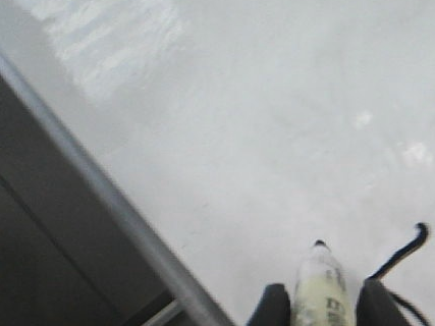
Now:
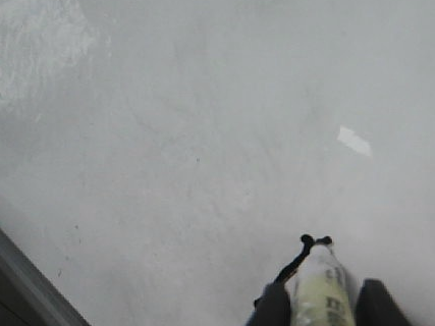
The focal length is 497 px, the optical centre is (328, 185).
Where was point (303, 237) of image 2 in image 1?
[418, 225]
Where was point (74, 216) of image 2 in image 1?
[203, 196]
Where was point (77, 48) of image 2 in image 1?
[221, 50]
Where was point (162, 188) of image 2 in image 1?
[289, 175]
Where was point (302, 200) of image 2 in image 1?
[423, 192]
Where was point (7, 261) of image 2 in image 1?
[136, 231]
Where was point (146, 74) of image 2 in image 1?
[283, 76]
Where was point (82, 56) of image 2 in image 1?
[224, 57]
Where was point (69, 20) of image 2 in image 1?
[215, 26]
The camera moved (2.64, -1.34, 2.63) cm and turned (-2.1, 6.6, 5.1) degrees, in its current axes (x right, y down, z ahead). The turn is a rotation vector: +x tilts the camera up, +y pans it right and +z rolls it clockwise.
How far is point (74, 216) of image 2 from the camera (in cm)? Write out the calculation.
Match in image 1: (203, 196)
Lens distortion: small
Without the rotation = (203, 196) rotated by (2.1, -6.6, -5.1) degrees = (141, 192)
Parallax in x = 141 - 74 = 67 px
Pixels from centre = 141 - 328 = -187 px
Depth = (focal length * move right - pixels from centre * move ahead) / parallax = (497 * 2.64 - (-187) * 2.63) / 67 = (1312.08 - (-491.81)) / 67 = 1803.89 / 67 = 26.9 cm
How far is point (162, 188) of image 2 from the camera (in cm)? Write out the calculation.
Match in image 1: (289, 175)
Lens distortion: small
Without the rotation = (289, 175) rotated by (2.1, -6.6, -5.1) degrees = (229, 163)
Parallax in x = 229 - 162 = 67 px
Pixels from centre = 229 - 328 = -99 px
Depth = (focal length * move right - pixels from centre * move ahead) / parallax = (497 * 2.64 - (-99) * 2.63) / 67 = (1312.08 - (-260.37)) / 67 = 1572.45 / 67 = 23.5 cm
